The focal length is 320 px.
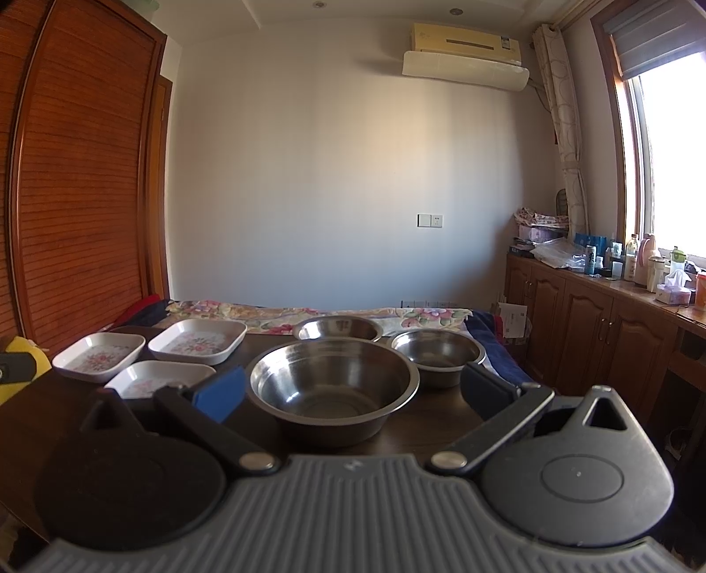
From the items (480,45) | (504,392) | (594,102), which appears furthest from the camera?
(480,45)

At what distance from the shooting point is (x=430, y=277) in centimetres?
228.5

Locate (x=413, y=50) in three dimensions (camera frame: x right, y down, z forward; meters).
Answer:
(0.403, -1.636, 1.777)

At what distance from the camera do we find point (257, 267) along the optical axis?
7.587ft

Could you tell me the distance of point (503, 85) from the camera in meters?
1.873

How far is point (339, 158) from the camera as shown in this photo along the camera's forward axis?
2131mm

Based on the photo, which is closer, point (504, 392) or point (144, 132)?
point (504, 392)

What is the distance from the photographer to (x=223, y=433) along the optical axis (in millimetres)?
66

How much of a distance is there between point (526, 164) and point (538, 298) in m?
1.042

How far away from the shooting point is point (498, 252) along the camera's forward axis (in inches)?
87.44

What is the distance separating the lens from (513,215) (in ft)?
7.072

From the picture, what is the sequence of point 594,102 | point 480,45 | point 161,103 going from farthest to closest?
point 161,103 > point 480,45 > point 594,102

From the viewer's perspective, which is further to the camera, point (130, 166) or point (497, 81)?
point (497, 81)

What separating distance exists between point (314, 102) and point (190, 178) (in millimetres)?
1090

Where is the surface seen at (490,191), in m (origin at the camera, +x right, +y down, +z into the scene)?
(0.975, -0.697, 2.133)

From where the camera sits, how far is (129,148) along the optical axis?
1074mm

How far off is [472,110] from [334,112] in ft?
3.271

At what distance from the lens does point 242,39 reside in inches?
75.47

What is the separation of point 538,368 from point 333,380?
69.62 inches

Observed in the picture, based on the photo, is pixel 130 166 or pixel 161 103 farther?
pixel 161 103

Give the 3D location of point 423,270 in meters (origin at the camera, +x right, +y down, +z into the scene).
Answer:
(0.487, -0.130, 2.277)

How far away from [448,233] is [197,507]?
7.604 ft

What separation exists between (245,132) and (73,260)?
1.646m
